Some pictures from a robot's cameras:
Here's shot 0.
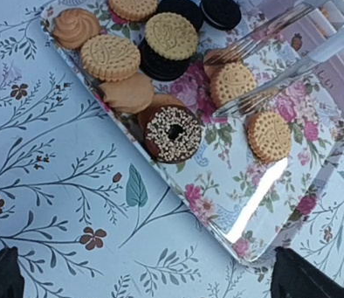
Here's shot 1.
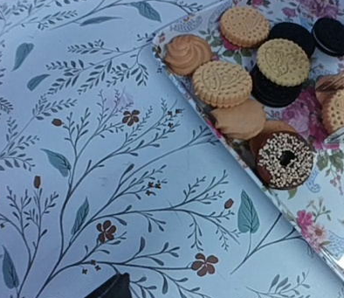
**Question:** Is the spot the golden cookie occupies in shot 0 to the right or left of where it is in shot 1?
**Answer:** left

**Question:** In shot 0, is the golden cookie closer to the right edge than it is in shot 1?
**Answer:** no

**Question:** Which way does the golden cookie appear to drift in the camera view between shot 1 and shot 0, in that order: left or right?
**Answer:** left

